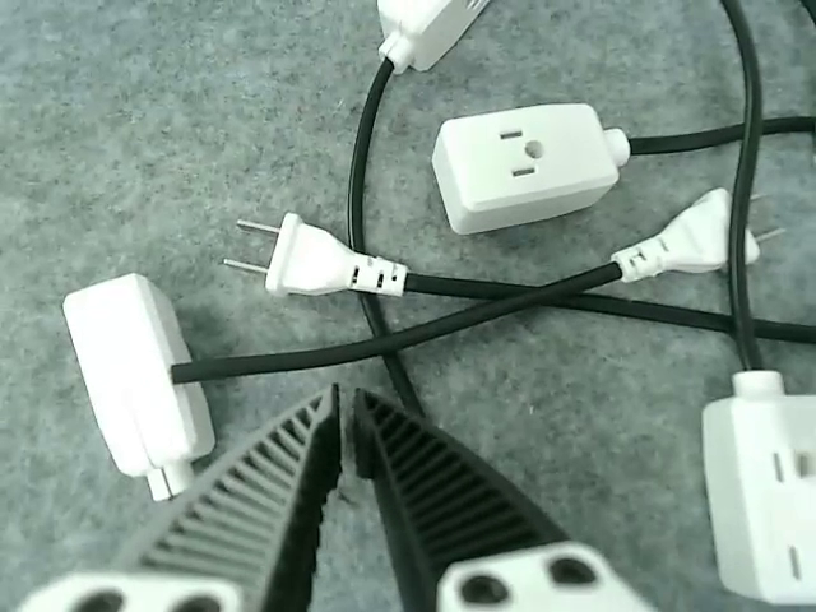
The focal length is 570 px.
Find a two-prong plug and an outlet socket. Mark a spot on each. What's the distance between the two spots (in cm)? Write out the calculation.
Two-prong plug: at (311, 263), depth ≈ 16.6 cm
Outlet socket: at (523, 166), depth ≈ 16.5 cm
Offset across the image ≈ 6.7 cm
Depth offset = 16.6 - 16.5 = 0.1 cm
Distance = √(offset across the image² + depth offset²) = √(6.7² + 0.1²) = 6.7 cm
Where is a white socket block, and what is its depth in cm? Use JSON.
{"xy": [128, 378], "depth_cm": 14.3}
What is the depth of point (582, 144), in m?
0.169
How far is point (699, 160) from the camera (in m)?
0.188
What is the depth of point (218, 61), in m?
0.199
